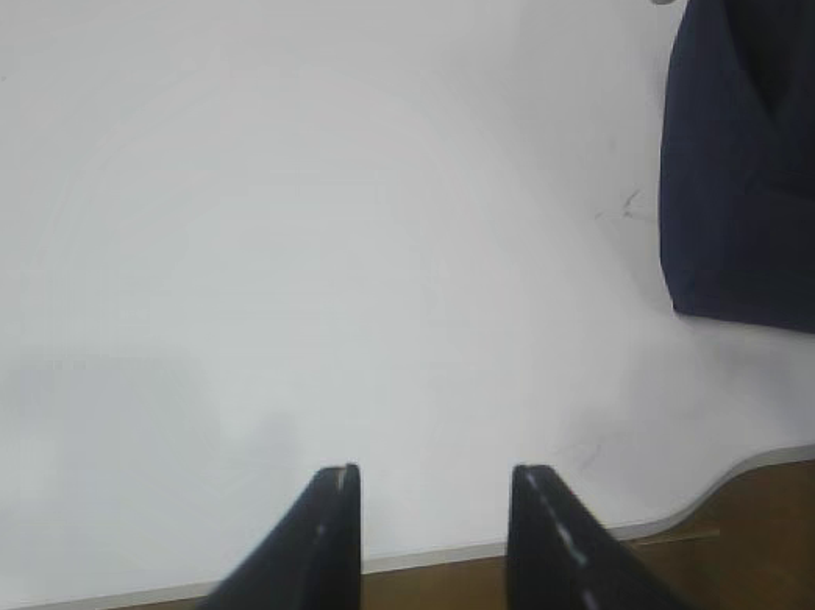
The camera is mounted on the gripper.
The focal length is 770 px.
Operator: Which way and how far, on each of its three axes, should the hand travel to reach the bag near (x=795, y=158)? [centimeters] Leave out the unit. Count left and down and forward as positive.
Robot: (-13.3, -2.9, +18.7)
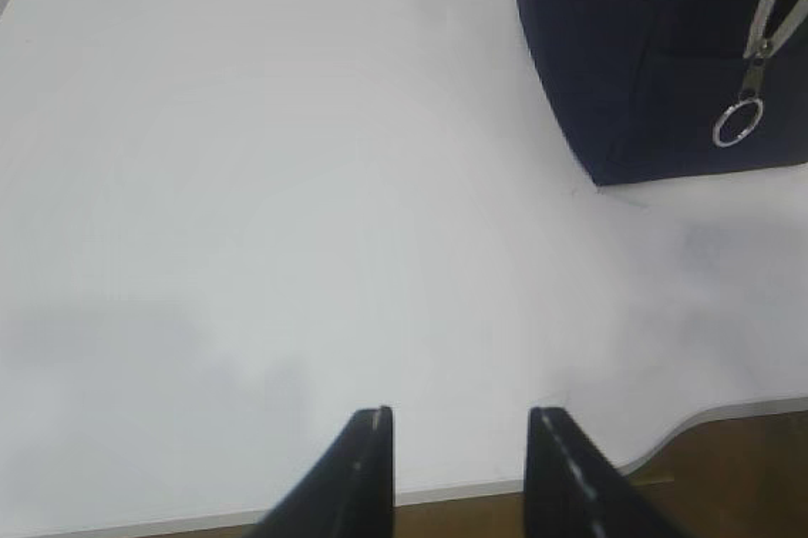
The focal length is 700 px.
Operator: Which way and how far, on each of its three axes, should the hand travel to reach the bag near (x=674, y=63)? [centimeters] Leave out the unit. Count left and down and forward as positive.
Robot: (-9.0, -5.3, +20.4)
